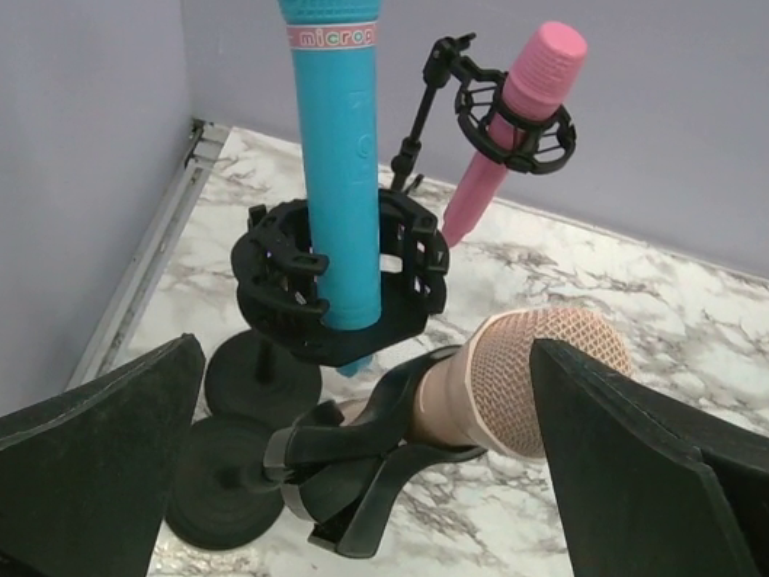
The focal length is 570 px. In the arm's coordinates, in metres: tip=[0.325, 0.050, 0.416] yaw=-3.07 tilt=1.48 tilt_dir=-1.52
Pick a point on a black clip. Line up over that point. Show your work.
Black clip: pixel (359, 445)
Where the gripper would land: (316, 475)
Error right in the image ≈ 0.016 m
Error up in the image ≈ 0.010 m
Image right, in the arm's axes = (cos(yaw), sin(yaw)) = (cos(-3.07), sin(-3.07)) = (-0.997, -0.072)
Image up, in the arm's axes = (-sin(yaw), cos(yaw)) = (0.072, -0.997)
Move = error right × image right + error up × image up = 0.016 × (-0.997, -0.072) + 0.010 × (0.072, -0.997) = (-0.015, -0.011) m
Goal = tip + move = (0.325, 0.050) + (-0.015, -0.011) = (0.310, 0.039) m
Length of the move = √((-0.015)² + (-0.011)²) = 0.019 m
Already lined up (within 0.02 m)? 0.019 < 0.02, so yes
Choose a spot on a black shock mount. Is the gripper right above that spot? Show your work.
Black shock mount: pixel (282, 294)
Where the gripper would land: (316, 475)
Error right in the image ≈ -0.023 m
Error up in the image ≈ 0.068 m
Image right, in the arm's axes = (cos(yaw), sin(yaw)) = (cos(-3.07), sin(-3.07)) = (-0.997, -0.072)
Image up, in the arm's axes = (-sin(yaw), cos(yaw)) = (0.072, -0.997)
Move = error right × image right + error up × image up = -0.023 × (-0.997, -0.072) + 0.068 × (0.072, -0.997) = (0.028, -0.066) m
Goal = tip + move = (0.325, 0.050) + (0.028, -0.066) = (0.353, -0.016) m
Length of the move = √(0.028² + (-0.066)²) = 0.072 m
Lined up (within 0.02 m)? 0.072 ≥ 0.02, so no
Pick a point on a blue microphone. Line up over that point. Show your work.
Blue microphone: pixel (335, 146)
Where the gripper would land: (316, 475)
Error right in the image ≈ -0.010 m (measured in the arm's xy plane; from this camera angle, the point appears right of the landing spot)
Error up in the image ≈ 0.114 m
Image right, in the arm's axes = (cos(yaw), sin(yaw)) = (cos(-3.07), sin(-3.07)) = (-0.997, -0.072)
Image up, in the arm's axes = (-sin(yaw), cos(yaw)) = (0.072, -0.997)
Move = error right × image right + error up × image up = -0.010 × (-0.997, -0.072) + 0.114 × (0.072, -0.997) = (0.018, -0.113) m
Goal = tip + move = (0.325, 0.050) + (0.018, -0.113) = (0.343, -0.063) m
Length of the move = √(0.018² + (-0.113)²) = 0.114 m
Already lined up (within 0.02 m)? 0.114 ≥ 0.02, so no
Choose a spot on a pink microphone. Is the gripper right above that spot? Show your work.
Pink microphone: pixel (544, 69)
Where the gripper would land: (316, 475)
Error right in the image ≈ 0.128 m
Error up in the image ≈ 0.265 m
Image right, in the arm's axes = (cos(yaw), sin(yaw)) = (cos(-3.07), sin(-3.07)) = (-0.997, -0.072)
Image up, in the arm's axes = (-sin(yaw), cos(yaw)) = (0.072, -0.997)
Move = error right × image right + error up × image up = 0.128 × (-0.997, -0.072) + 0.265 × (0.072, -0.997) = (-0.109, -0.273) m
Goal = tip + move = (0.325, 0.050) + (-0.109, -0.273) = (0.216, -0.223) m
Length of the move = √((-0.109)² + (-0.273)²) = 0.294 m
Lined up (within 0.02 m)? 0.294 ≥ 0.02, so no
